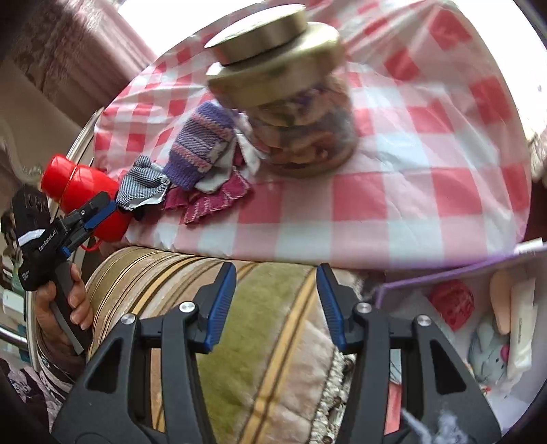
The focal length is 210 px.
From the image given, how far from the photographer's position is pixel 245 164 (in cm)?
28.2

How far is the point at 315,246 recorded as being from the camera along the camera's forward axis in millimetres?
201

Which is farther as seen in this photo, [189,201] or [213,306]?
[189,201]

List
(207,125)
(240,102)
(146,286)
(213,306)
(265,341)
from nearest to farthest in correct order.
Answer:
(213,306) → (265,341) → (240,102) → (146,286) → (207,125)

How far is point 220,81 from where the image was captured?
14.8 centimetres

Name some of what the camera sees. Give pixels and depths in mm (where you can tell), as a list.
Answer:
- purple box (444,277): 129 mm
- grey plush (489,359)
- red round pouch (451,304)

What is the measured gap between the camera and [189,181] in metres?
0.28

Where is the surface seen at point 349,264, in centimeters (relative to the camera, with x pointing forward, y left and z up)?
(18.4, -6.8, -4.8)

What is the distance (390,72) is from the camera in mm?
245

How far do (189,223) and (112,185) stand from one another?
234 millimetres

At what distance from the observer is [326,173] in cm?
22.9

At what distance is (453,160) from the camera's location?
16.7 centimetres

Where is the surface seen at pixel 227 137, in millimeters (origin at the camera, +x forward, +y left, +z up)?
(271, 67, 104)

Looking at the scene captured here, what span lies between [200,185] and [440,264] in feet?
0.98

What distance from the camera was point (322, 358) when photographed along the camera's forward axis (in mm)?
120

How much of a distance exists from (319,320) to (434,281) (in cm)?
10.3

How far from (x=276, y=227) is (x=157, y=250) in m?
0.21

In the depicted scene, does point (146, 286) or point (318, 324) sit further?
point (146, 286)
